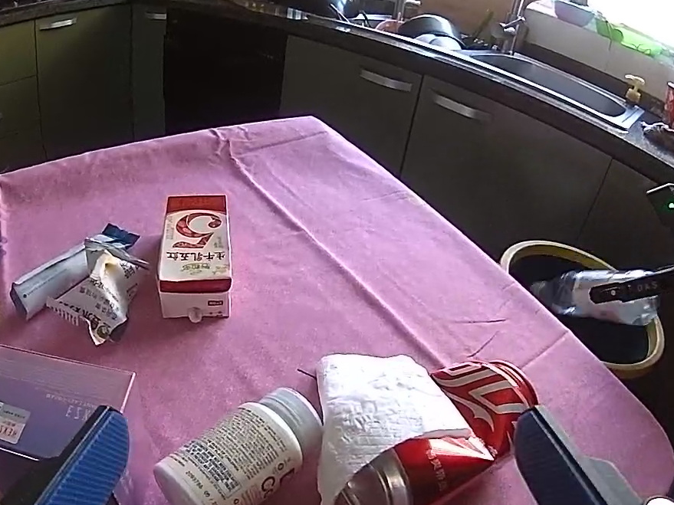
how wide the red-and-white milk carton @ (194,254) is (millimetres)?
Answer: 52 mm
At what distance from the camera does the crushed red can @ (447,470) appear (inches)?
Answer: 7.8 in
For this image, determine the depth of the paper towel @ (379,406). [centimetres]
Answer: 21.7 cm
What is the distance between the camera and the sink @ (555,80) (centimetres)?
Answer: 101.5 cm
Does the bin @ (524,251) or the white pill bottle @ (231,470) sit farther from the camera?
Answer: the bin
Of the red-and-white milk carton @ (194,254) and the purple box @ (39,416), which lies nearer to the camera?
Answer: the purple box
